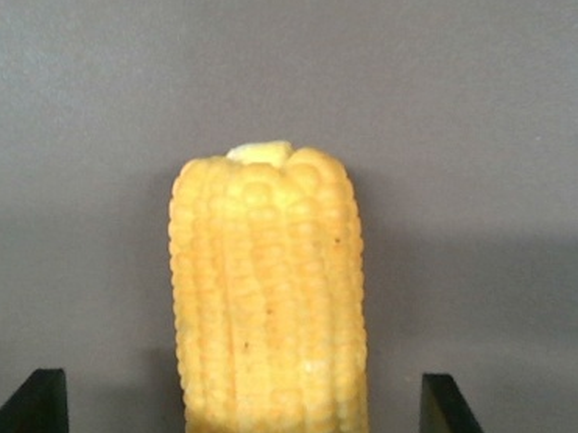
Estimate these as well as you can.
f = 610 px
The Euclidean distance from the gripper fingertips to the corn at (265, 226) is 2.0 inches.
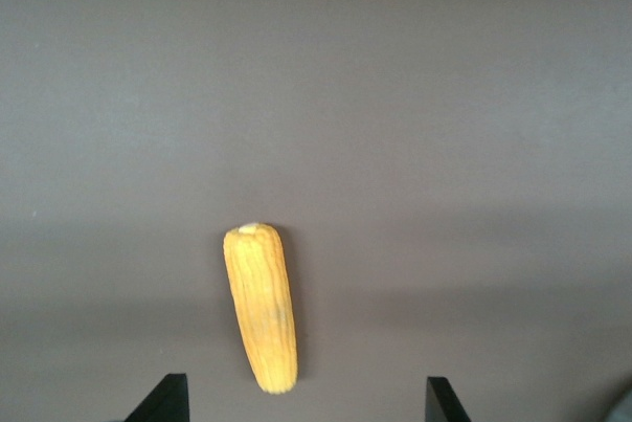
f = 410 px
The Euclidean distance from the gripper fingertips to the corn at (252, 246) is 7.3 inches.
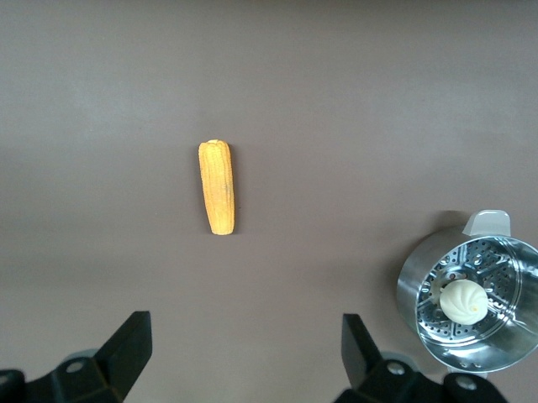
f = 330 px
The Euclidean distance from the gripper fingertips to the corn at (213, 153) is 14.8 inches.
